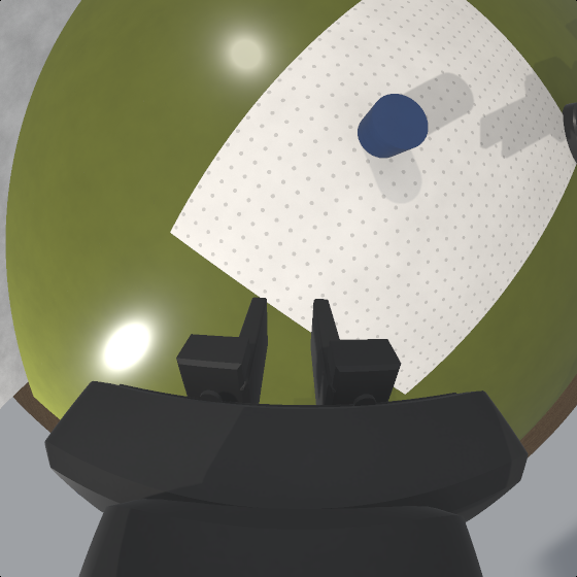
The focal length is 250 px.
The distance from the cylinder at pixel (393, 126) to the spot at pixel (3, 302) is 0.673 m.
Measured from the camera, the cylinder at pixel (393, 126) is 0.126 m away.
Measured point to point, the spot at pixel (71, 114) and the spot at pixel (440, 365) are 0.510 m apart.
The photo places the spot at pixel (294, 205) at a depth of 0.193 m.
